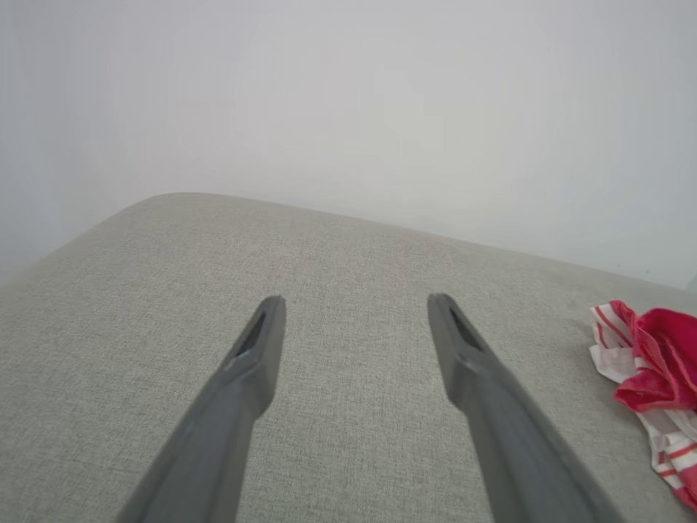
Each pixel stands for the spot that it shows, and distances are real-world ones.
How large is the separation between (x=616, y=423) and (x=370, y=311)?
21.0 centimetres

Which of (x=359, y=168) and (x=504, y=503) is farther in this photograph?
(x=359, y=168)

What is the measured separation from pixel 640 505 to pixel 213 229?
1.480 feet

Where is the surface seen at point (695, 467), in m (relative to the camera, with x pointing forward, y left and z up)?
(0.211, -0.233, -0.138)

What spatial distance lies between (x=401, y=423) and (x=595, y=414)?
0.513ft

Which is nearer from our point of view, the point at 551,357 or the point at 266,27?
the point at 551,357

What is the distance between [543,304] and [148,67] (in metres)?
0.67

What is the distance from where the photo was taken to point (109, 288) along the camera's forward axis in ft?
1.00

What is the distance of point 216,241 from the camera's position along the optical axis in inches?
15.44

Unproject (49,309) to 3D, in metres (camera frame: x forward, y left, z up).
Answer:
(0.278, 0.235, -0.037)

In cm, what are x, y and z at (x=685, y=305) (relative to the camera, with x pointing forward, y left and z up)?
(44.3, -45.5, -5.8)

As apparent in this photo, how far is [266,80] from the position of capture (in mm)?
580

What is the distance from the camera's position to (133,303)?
0.29 metres

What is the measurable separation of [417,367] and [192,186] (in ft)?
1.87

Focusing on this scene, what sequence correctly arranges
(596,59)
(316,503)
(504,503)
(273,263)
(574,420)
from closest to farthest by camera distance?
(504,503), (316,503), (574,420), (273,263), (596,59)

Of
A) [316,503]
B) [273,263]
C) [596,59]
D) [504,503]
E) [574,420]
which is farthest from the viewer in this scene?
[596,59]

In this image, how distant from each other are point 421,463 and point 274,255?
9.73 inches

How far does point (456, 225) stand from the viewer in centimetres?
68.0

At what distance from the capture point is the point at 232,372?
77 millimetres

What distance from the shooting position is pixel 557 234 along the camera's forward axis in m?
0.68

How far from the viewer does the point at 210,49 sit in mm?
560

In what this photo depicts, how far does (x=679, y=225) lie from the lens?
0.65 m

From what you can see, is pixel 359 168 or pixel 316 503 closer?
pixel 316 503
